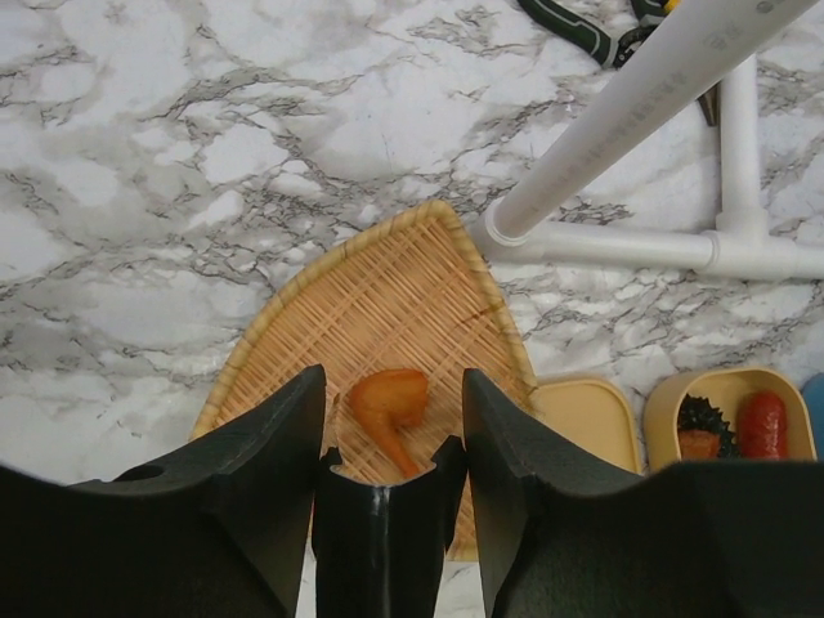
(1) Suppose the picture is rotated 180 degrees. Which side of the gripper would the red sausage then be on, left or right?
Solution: Left.
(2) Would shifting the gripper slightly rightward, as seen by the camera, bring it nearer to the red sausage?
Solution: Yes.
